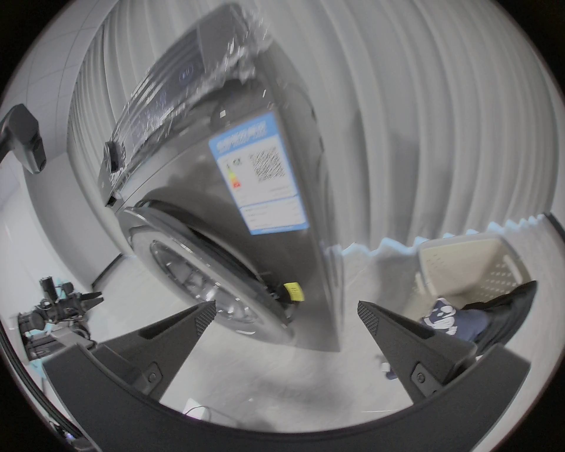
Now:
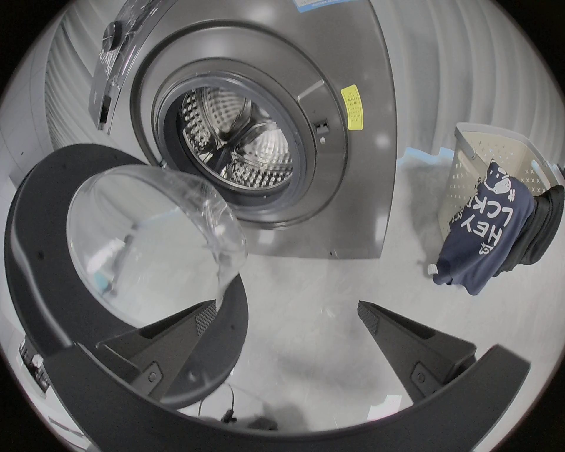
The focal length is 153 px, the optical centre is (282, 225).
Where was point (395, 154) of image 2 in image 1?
[331, 312]
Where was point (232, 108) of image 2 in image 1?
hidden
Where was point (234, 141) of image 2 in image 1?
hidden
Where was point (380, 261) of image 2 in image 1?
[340, 354]
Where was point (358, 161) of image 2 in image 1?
[303, 312]
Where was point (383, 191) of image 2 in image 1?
[327, 325]
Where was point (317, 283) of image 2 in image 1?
[282, 367]
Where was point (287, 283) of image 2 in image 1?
[256, 362]
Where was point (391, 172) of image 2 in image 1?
[331, 319]
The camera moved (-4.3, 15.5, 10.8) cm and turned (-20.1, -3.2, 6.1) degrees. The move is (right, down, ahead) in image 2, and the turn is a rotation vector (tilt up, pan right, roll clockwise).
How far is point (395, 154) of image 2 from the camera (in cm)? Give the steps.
In image 1: (331, 312)
Lens distortion: too large to triangulate
Depth by eye ≈ 17.5 cm
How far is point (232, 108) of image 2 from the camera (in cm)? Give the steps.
In image 1: hidden, so can't triangulate
Depth by eye ≈ 44.3 cm
